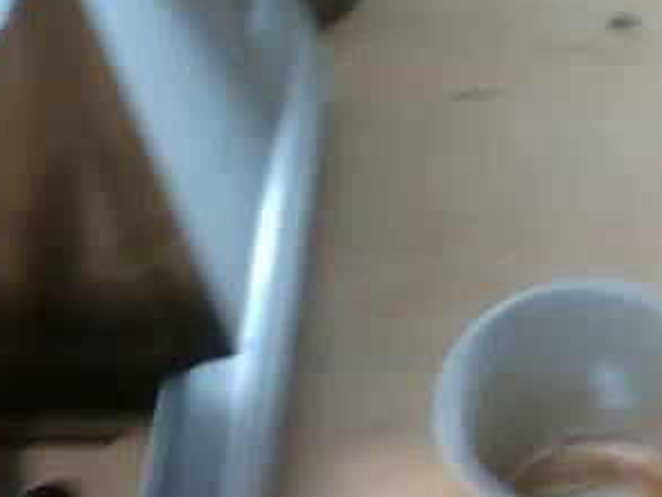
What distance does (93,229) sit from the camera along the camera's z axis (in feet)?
1.35

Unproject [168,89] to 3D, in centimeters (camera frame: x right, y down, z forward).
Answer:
(-4.6, -4.6, 40.4)

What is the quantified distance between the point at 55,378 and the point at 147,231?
7.0 centimetres

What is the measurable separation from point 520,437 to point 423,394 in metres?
0.06

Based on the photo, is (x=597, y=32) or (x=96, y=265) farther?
(x=597, y=32)

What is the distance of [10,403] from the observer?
0.45 metres

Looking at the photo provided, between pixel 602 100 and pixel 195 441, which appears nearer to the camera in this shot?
pixel 195 441

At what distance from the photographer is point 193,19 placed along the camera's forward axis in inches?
17.01

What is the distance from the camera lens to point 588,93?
569mm

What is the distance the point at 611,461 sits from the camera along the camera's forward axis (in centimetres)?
44.3

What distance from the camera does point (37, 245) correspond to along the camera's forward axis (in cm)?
42.0

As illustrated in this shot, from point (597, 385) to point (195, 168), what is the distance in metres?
0.14

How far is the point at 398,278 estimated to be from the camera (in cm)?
52.4

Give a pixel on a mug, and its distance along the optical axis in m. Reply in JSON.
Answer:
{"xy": [588, 419], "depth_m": 0.439}

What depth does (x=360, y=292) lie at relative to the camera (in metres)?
0.52

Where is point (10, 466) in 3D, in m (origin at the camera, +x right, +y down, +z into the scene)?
(-0.098, 0.067, 0.431)

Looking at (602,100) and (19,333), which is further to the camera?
(602,100)

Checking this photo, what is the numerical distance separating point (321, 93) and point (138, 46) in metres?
0.18
